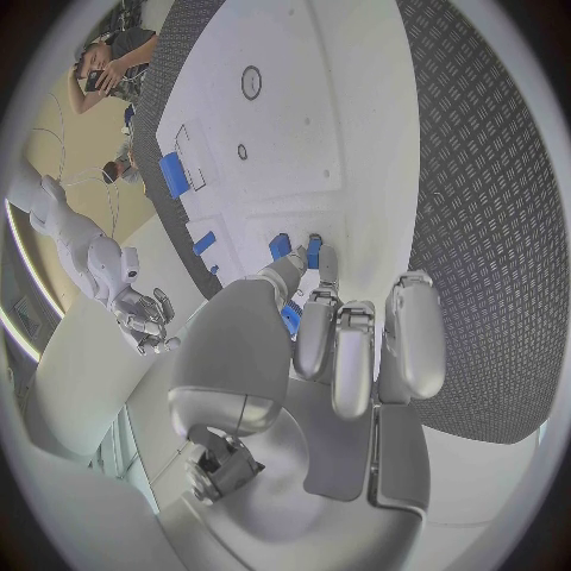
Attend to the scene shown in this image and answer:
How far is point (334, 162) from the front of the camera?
0.299 feet

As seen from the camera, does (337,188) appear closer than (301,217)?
Yes

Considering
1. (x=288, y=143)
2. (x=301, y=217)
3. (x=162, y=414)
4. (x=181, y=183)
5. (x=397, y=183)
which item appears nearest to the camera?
(x=397, y=183)

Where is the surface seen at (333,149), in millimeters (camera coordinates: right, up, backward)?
(29, 72, -87)

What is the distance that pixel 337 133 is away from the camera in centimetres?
8.1

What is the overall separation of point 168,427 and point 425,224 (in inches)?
61.22

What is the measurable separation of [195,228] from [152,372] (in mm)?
1673

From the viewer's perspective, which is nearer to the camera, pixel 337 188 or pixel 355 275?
pixel 337 188

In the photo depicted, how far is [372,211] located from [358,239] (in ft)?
0.07

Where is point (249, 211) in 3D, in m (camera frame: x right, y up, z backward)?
(-0.043, 0.069, -0.167)

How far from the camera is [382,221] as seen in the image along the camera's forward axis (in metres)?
0.10

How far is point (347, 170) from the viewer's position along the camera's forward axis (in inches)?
3.62

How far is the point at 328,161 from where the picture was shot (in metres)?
0.09

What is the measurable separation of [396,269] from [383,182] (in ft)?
0.18

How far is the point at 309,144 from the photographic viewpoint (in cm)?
9.2

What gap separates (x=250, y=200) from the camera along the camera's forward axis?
0.513 feet

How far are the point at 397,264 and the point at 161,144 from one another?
388mm

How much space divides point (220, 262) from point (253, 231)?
5.22 inches

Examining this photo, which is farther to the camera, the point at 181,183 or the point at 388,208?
the point at 181,183

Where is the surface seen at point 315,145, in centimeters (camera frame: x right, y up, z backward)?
(1.8, 7.7, -9.1)

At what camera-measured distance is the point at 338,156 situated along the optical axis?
0.288 ft

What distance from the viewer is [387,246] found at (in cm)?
10.5

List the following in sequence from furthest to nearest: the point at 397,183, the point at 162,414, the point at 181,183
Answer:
the point at 162,414, the point at 181,183, the point at 397,183
